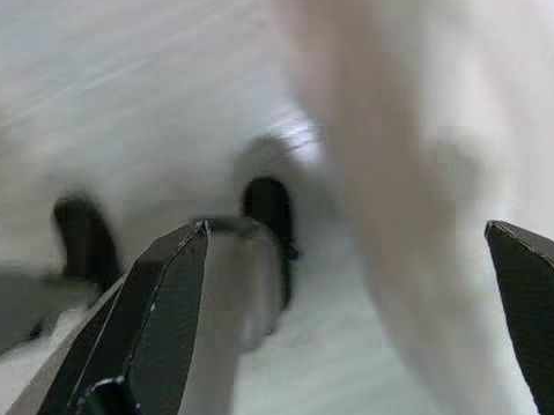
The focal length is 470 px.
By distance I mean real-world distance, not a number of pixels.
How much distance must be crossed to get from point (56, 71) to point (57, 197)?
6.48 inches

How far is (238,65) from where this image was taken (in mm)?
571

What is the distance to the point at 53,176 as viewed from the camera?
2.089 ft

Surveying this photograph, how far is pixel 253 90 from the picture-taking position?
576mm

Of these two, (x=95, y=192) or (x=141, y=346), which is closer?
(x=141, y=346)

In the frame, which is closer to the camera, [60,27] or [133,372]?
[133,372]

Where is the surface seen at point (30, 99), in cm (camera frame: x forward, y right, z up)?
(62.3, -32.0, 14.1)

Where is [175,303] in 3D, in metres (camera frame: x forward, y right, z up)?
(0.088, -0.019, -0.017)

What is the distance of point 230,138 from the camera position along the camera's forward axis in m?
0.601

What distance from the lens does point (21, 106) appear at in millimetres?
626

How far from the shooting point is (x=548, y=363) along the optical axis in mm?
84

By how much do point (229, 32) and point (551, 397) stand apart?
0.547 m

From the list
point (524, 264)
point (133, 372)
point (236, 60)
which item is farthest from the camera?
point (236, 60)

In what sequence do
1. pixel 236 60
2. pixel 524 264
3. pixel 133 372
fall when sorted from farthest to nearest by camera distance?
pixel 236 60 > pixel 524 264 > pixel 133 372

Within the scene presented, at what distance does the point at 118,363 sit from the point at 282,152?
1.712 feet

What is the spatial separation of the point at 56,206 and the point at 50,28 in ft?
0.754

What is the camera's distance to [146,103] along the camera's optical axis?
23.90 inches

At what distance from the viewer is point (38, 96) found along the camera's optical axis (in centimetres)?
62.1

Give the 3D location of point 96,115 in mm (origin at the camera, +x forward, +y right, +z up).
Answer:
(617, -234, 121)

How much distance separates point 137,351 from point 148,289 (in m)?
0.013

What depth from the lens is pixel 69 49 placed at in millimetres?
604

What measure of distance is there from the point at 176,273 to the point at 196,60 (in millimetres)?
538

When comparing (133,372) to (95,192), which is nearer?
(133,372)
